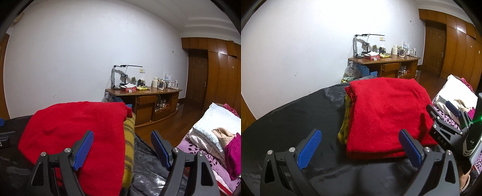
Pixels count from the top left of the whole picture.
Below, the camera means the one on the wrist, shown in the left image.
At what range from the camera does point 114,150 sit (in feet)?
0.294

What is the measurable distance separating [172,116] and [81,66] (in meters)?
2.035

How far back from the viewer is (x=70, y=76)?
123.3 centimetres

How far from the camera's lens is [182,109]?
2.222m

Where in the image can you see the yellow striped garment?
(129, 145)

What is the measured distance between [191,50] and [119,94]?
3.416m

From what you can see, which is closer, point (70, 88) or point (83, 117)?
point (83, 117)

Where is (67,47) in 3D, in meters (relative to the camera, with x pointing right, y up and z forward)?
(-0.837, 0.913, 1.067)

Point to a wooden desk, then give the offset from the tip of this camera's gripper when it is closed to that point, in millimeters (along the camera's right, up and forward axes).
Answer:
[150, 96], offset (457, 177, 1248)

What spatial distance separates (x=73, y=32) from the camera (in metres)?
1.010

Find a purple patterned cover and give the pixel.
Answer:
[211, 160]

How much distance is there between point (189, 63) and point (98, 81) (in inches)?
136.74

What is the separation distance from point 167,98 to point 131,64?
1026mm

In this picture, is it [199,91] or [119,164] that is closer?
[119,164]

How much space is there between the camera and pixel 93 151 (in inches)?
3.33

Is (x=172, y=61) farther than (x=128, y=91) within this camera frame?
Yes

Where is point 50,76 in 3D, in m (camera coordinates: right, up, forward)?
(-1.099, 0.458, 1.065)

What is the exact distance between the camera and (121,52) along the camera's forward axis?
149.2cm

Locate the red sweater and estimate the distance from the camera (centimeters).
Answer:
[75,130], 11.2 centimeters

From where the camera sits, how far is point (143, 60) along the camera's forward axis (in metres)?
1.745

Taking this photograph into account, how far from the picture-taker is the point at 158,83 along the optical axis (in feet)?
6.163
